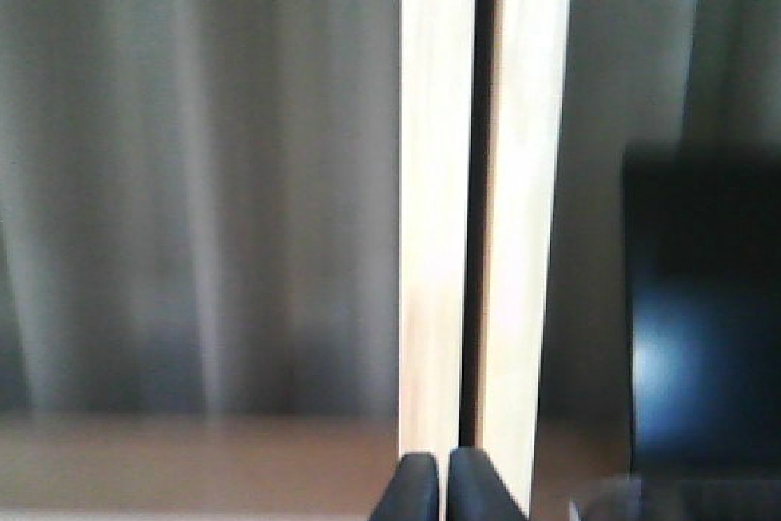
The camera sees the laptop near 768,338 at a depth of 0.503m.
Measured sideways from the fingers, the position of the laptop near 768,338 is 0.232m right.
